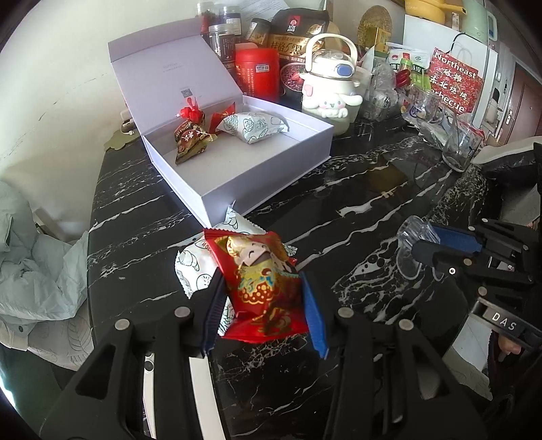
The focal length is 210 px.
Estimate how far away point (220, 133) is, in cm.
37.5
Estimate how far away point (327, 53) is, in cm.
25.7
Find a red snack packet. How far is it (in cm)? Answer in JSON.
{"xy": [261, 281], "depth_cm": 9.8}
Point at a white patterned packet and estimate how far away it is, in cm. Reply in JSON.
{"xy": [253, 127], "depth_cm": 30.6}
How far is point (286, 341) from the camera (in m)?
0.156
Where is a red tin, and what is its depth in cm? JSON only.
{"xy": [257, 72], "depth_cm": 37.3}
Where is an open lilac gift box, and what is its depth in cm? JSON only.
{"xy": [257, 169], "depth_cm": 21.7}
